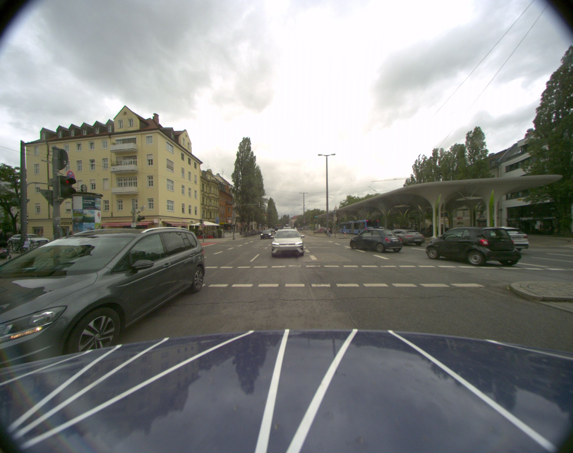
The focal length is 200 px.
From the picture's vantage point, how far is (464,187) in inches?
939

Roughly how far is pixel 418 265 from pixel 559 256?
10843mm

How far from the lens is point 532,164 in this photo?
3243cm

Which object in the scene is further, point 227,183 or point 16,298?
point 227,183

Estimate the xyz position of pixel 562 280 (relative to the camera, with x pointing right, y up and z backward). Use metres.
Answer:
(8.52, -1.59, -6.24)

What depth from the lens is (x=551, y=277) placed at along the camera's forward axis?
6.51m

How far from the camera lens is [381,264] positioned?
9.01 meters

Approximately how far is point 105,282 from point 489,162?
68.8 metres

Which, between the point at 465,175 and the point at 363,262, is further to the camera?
the point at 465,175

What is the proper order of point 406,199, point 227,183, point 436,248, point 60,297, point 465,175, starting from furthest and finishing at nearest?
point 227,183 → point 465,175 → point 406,199 → point 436,248 → point 60,297

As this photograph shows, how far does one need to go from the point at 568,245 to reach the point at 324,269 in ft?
83.6

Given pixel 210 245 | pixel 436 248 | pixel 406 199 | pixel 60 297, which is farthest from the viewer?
pixel 406 199

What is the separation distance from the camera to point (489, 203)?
957 inches

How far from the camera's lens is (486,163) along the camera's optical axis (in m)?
46.4

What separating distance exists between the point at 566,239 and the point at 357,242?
3457cm

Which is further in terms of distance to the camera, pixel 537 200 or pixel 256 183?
pixel 256 183

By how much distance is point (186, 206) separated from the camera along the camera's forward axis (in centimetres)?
4089

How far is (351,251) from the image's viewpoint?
1423 centimetres

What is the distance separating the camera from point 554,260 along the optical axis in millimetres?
10369

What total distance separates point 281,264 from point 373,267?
13.1 ft

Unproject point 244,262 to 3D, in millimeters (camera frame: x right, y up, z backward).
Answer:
(-2217, -1729, -10393)

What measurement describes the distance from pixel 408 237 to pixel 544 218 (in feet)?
145

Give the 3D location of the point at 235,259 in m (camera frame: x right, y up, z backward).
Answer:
(-2.91, -1.74, -11.33)
